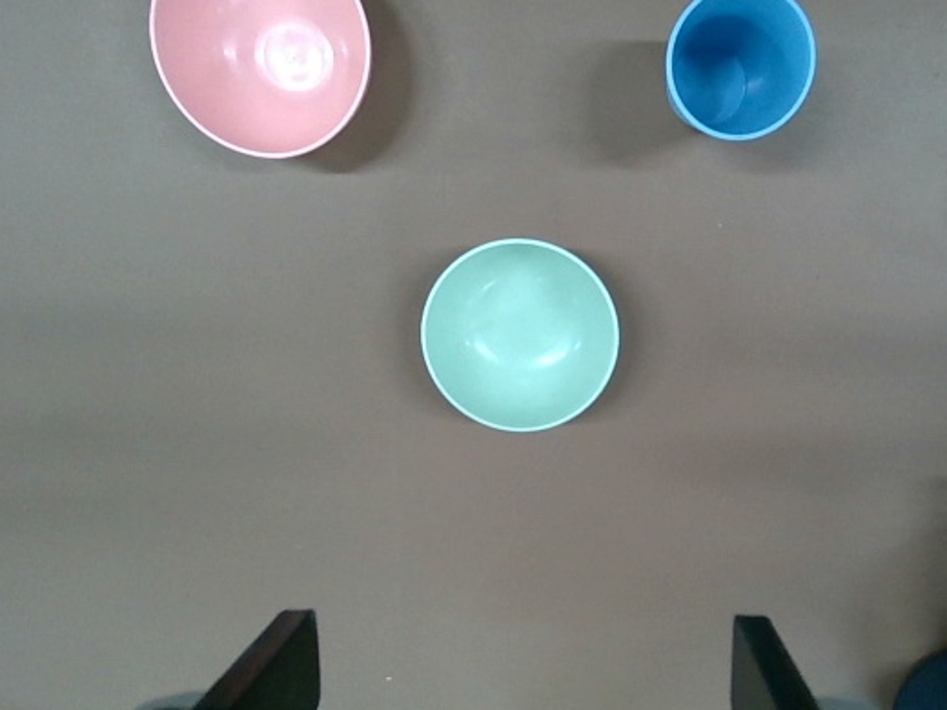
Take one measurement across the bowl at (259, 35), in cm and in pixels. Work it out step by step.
Real size ~ 13.7 cm
Edges: (152, 46), (370, 46)
Size in pixels = 370 - 152 = 218 px
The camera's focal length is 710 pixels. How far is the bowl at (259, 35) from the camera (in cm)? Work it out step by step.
Distance = focal length * real size / size in pixels = 710 * 13.7 / 218 = 44.6 cm
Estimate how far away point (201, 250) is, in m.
0.520
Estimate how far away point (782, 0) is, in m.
0.387
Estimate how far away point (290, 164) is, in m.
0.505
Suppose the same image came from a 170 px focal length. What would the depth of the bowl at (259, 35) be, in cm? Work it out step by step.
Distance = focal length * real size / size in pixels = 170 * 13.7 / 218 = 10.7 cm
